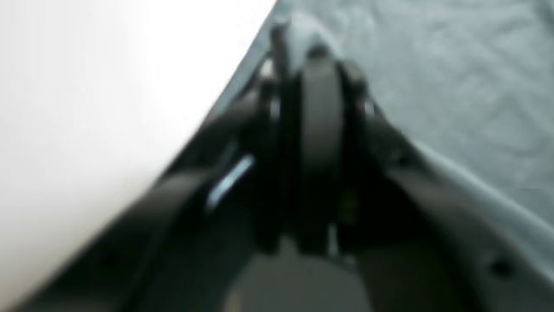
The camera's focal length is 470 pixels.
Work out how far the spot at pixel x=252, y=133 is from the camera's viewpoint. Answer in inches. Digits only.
3.6
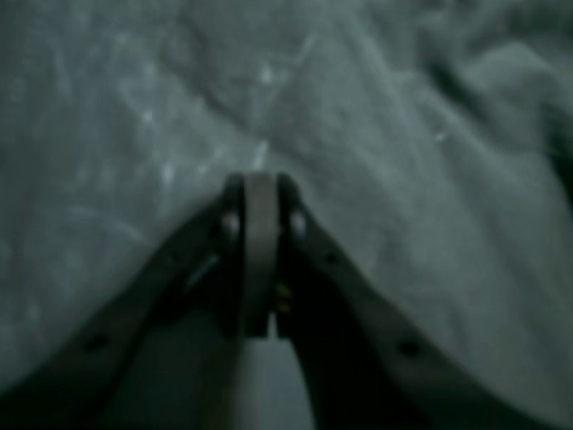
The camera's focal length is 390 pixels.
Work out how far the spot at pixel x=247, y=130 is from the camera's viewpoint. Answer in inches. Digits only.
5.6
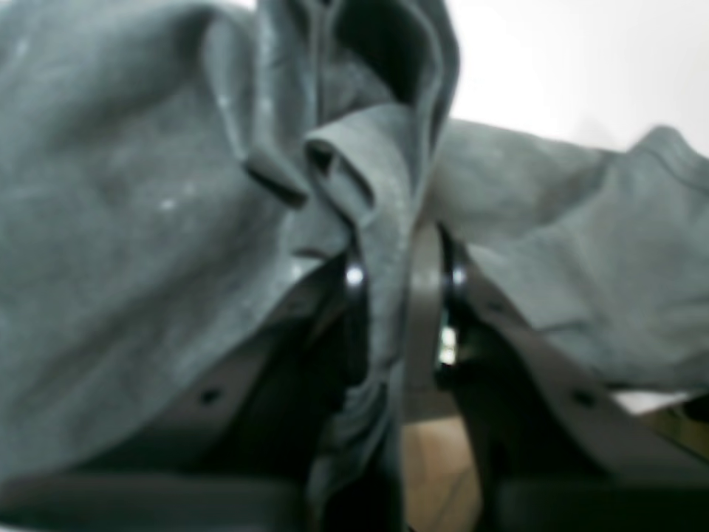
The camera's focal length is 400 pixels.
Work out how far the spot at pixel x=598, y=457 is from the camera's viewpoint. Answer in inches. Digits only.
2.0
